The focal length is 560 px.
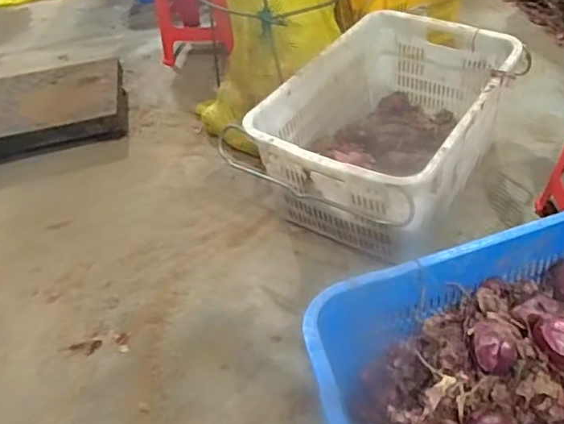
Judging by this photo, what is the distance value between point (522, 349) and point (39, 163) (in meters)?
1.37

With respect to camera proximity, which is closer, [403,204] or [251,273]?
[403,204]

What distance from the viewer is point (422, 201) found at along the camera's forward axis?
40.10 inches

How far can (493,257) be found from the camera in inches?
34.54

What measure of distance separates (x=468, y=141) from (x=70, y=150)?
111.1 cm

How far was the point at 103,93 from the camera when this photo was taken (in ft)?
5.90

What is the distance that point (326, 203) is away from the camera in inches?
46.58

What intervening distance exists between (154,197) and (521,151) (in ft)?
3.17

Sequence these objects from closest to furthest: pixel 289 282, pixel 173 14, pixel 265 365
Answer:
pixel 265 365
pixel 289 282
pixel 173 14

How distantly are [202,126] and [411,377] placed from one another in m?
1.04

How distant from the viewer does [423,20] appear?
1.40 meters

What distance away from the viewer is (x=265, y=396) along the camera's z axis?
1.08 meters

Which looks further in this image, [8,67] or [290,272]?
[8,67]

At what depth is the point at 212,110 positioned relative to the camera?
5.383ft

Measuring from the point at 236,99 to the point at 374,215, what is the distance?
2.001ft

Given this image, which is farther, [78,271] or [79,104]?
[79,104]

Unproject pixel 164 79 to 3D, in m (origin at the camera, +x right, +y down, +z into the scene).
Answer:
(-0.386, -0.449, 1.926)

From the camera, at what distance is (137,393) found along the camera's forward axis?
1132mm

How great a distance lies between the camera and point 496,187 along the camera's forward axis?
1.33 meters

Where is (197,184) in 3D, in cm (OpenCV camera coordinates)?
(-21.6, -7.8, 153.4)

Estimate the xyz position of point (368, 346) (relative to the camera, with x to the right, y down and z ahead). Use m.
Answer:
(0.137, 0.204, 0.870)

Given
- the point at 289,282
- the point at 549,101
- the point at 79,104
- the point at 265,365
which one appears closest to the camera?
the point at 265,365

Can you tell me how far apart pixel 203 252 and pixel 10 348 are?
410 millimetres
